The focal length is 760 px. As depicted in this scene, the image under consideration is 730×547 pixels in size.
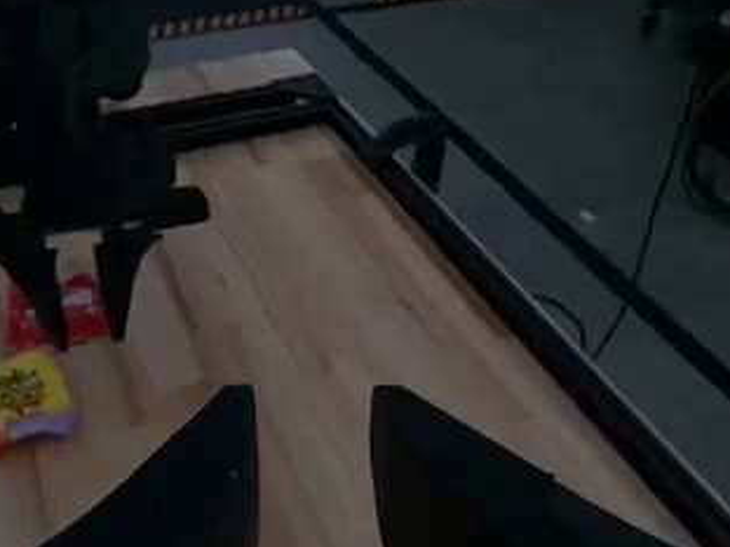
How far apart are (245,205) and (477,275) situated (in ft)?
0.753

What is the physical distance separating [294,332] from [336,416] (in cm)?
9.1

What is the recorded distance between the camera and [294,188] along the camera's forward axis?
0.769m

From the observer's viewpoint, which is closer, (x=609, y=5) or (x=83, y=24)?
(x=83, y=24)

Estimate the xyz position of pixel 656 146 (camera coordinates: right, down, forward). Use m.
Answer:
(0.911, -0.403, 2.604)

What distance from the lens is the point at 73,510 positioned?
47.5 centimetres

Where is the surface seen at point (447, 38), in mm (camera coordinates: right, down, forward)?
(309, -922, 3099)

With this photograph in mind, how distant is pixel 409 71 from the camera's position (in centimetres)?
285.0

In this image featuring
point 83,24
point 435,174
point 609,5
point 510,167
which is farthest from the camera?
point 609,5

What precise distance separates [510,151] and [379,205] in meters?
1.819

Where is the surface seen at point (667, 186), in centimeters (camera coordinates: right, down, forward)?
(88.2, -25.6, 242.5)

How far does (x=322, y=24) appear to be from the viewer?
10.160 ft

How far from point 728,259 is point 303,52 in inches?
62.98

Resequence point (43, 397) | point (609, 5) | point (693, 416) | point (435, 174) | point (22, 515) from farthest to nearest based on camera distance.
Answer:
point (609, 5), point (693, 416), point (435, 174), point (43, 397), point (22, 515)

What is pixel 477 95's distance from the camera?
2.767 metres

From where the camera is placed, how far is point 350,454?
541 mm

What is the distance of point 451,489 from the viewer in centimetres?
7.6

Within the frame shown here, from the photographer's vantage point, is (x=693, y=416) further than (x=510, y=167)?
No

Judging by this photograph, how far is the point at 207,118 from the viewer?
2.723 feet

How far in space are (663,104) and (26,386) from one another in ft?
8.909

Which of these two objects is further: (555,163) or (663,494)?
(555,163)

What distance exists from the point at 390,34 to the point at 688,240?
143.2cm

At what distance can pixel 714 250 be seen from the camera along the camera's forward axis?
7.266 feet
